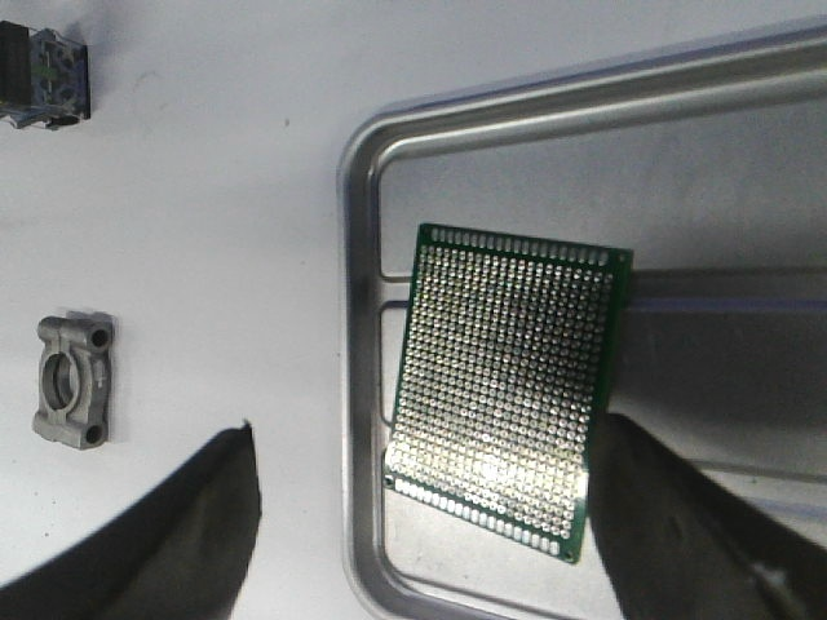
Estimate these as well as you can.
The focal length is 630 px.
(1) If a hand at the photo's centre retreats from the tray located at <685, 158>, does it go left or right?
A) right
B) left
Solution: B
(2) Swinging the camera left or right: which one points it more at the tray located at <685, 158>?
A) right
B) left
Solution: A
